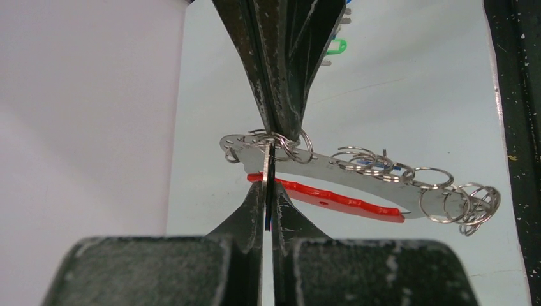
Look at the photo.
Tell me how far into the scene the point at (33,82) sits, measured from the camera.
(1) 55.2 cm
(2) 14.2 cm
(3) 28.0 cm
(1)
Which is at less depth: the point at (300,62) or the point at (35,116)?
(1) the point at (35,116)
(2) the point at (300,62)
(2)
Estimate how far the point at (33,82) lies from the point at (172,180) in the physical scene.
(1) 15.8 cm
(2) 23.7 cm
(3) 35.5 cm
(4) 10.5 cm
(3)
Need to know if the point at (335,146) is further from the camera than the point at (238,217).
(1) No
(2) Yes
(2)
Q: distance between the point at (388,146) and the point at (300,62)?
(1) 29.3 cm
(2) 58.0 cm
(1)
Quick one: depth of the point at (172,180)?
(1) 36.3 cm
(2) 73.0 cm
(3) 9.0 cm
(4) 18.0 cm
(2)
